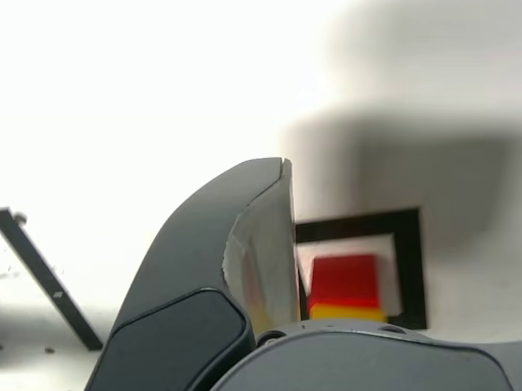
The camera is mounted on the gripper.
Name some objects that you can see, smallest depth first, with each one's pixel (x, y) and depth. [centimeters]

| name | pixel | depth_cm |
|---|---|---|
| red and yellow block | [342, 286] | 23.5 |
| black square frame | [404, 226] | 24.0 |

